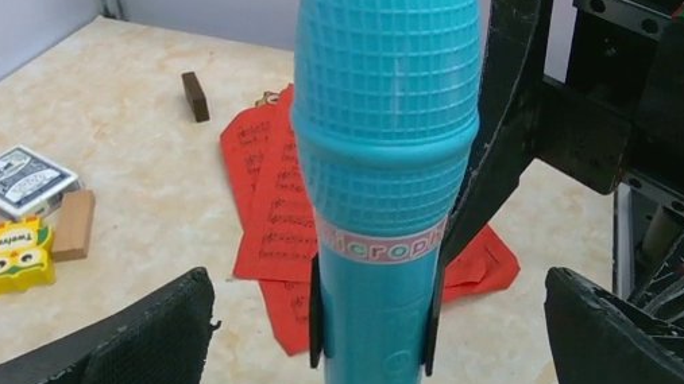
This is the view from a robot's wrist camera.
Prompt: What depth would a depth sensor at the camera report for the blue microphone at (387, 46)?
[a] 7 inches
[b] 5 inches
[c] 20 inches
[d] 12 inches
Response: b

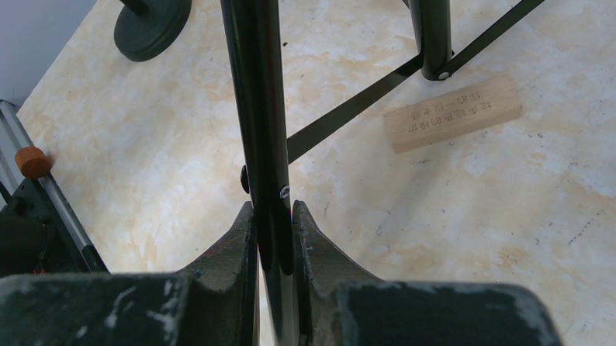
Prompt: What depth would a depth sensor at the camera report for the wooden block at (476, 107)?
[a] 5 inches
[b] 8 inches
Response: b

